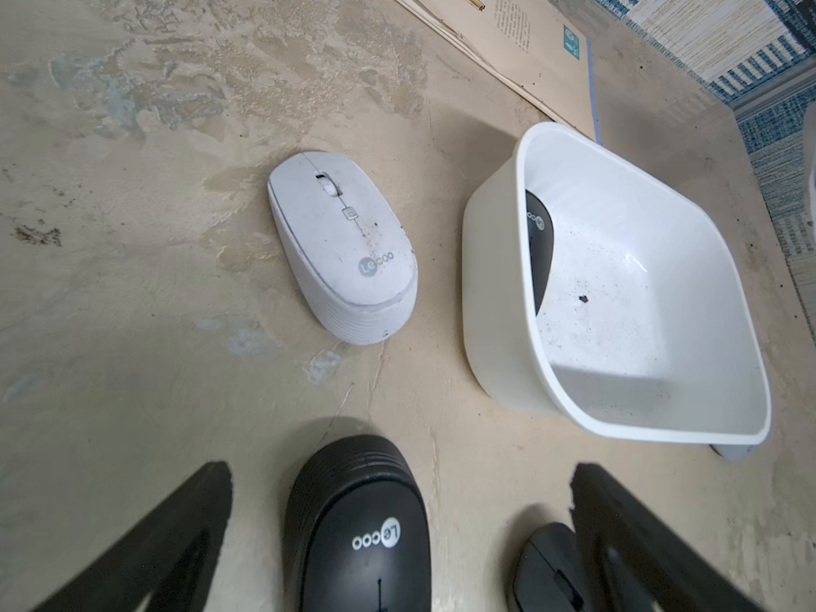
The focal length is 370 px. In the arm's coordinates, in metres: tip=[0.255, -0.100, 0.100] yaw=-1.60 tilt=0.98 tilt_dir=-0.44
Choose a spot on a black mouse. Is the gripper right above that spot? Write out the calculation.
Black mouse: at (354, 523)
Going straight down, the gripper lands at: (321, 465)
Gap right in the picture ≈ 0.011 m
Gap up in the picture ≈ -0.018 m
Picture right, in the arm's axes = (cos(yaw), sin(yaw)) = (cos(-1.60), sin(-1.60)) = (-0.029, -1.000)
Picture up, in the arm's axes = (-sin(yaw), cos(yaw)) = (1.000, -0.029)
Move = gap right × picture right + gap up × picture up = 0.011 × (-0.029, -1.000) + (-0.018) × (1.000, -0.029) = (-0.018, -0.010) m
Goal = tip + move = (0.255, -0.100) + (-0.018, -0.010) = (0.237, -0.110) m
Distance to move = √((-0.018)² + (-0.010)²) = 0.021 m
Lined up (within 0.02 m)? 0.021 ≥ 0.02, so no
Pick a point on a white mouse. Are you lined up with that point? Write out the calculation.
White mouse: at (343, 237)
Going straight down, the gripper lands at: (321, 465)
Gap right in the picture ≈ -0.002 m
Gap up in the picture ≈ 0.090 m
Picture right, in the arm's axes = (cos(yaw), sin(yaw)) = (cos(-1.60), sin(-1.60)) = (-0.029, -1.000)
Picture up, in the arm's axes = (-sin(yaw), cos(yaw)) = (1.000, -0.029)
Move = gap right × picture right + gap up × picture up = -0.002 × (-0.029, -1.000) + 0.090 × (1.000, -0.029) = (0.090, -0.001) m
Goal = tip + move = (0.255, -0.100) + (0.090, -0.001) = (0.345, -0.101) m
Distance to move = √(0.090² + (-0.001)²) = 0.090 m
Lined up (within 0.02 m)? 0.090 ≥ 0.02, so no
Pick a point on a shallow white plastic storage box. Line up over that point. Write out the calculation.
Shallow white plastic storage box: at (641, 359)
Going straight down, the gripper lands at: (321, 465)
Gap right in the picture ≈ 0.272 m
Gap up in the picture ≈ 0.064 m
Picture right, in the arm's axes = (cos(yaw), sin(yaw)) = (cos(-1.60), sin(-1.60)) = (-0.029, -1.000)
Picture up, in the arm's axes = (-sin(yaw), cos(yaw)) = (1.000, -0.029)
Move = gap right × picture right + gap up × picture up = 0.272 × (-0.029, -1.000) + 0.064 × (1.000, -0.029) = (0.056, -0.274) m
Goal = tip + move = (0.255, -0.100) + (0.056, -0.274) = (0.311, -0.374) m
Distance to move = √(0.056² + (-0.274)²) = 0.280 m
Already lined up (within 0.02 m)? 0.280 ≥ 0.02, so no
